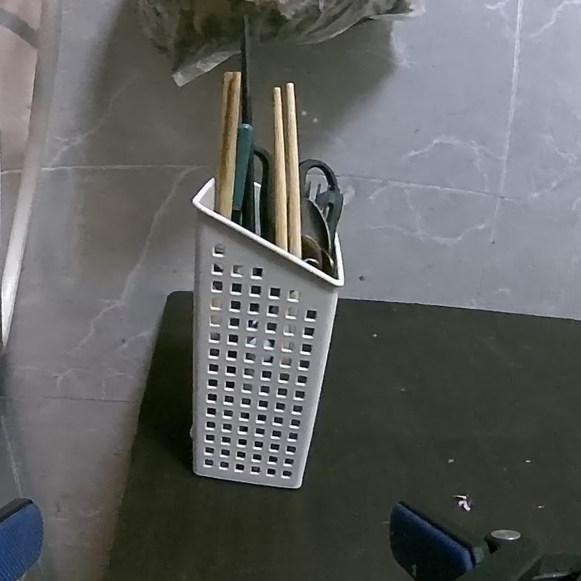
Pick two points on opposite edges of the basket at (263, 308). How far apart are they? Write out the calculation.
Real span ≈ 7.1 cm
Opposite edges: (194, 333), (330, 334)
Span in the image = sqrt((330 - 194)^2 + (334 - 333)^2) = 136 px
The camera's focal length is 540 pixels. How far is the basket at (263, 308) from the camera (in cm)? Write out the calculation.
Distance from the camera = focal length * real span / span in the image = 540 * 7.1 / 136 = 28.2 cm
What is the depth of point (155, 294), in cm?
61.1
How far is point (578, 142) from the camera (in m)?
0.490
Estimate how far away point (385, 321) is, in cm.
55.2
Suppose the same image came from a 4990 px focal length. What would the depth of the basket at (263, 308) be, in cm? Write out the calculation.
Distance from the camera = focal length * real span / span in the image = 4990 * 7.1 / 136 = 260.5 cm
